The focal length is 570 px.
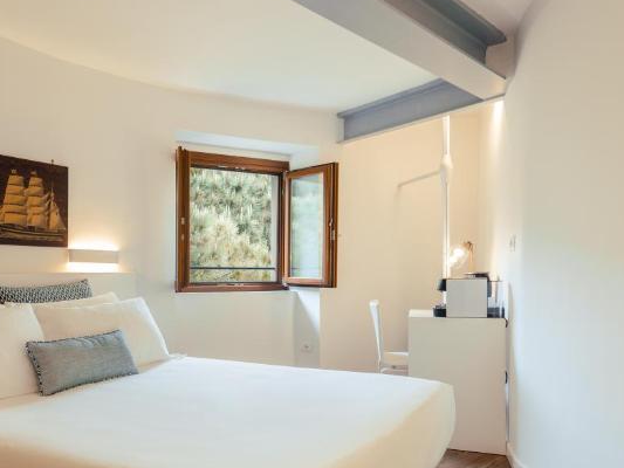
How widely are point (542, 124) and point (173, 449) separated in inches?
110

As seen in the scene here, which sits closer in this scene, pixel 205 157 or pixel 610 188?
pixel 610 188

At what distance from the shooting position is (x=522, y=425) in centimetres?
355

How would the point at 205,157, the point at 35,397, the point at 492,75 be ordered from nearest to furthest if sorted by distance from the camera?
1. the point at 35,397
2. the point at 492,75
3. the point at 205,157

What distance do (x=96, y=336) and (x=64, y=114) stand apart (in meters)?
1.76

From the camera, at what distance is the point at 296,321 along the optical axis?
5.48 metres

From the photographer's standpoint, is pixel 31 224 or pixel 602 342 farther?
pixel 31 224

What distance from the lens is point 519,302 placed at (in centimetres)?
373

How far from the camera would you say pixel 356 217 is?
218 inches

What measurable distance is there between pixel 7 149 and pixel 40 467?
95.0 inches

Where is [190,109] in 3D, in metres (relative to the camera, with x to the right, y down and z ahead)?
(-1.02, -1.02, 4.66)

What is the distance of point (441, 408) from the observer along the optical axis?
8.22 feet

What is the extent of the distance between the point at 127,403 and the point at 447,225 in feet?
10.8

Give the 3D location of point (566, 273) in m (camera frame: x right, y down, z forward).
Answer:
(1.25, 0.22, 3.15)

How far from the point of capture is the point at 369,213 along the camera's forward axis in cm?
564

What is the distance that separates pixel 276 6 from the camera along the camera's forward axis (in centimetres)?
325

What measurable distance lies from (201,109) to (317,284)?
184 cm

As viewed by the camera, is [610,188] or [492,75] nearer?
[610,188]

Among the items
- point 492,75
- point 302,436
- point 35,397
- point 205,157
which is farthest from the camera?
point 205,157

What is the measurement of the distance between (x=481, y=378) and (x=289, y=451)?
256 cm

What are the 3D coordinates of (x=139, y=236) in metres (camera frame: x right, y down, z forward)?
(-1.35, 0.02, 4.28)

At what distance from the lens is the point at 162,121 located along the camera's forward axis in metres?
4.46

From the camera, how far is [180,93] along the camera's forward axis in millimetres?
4601
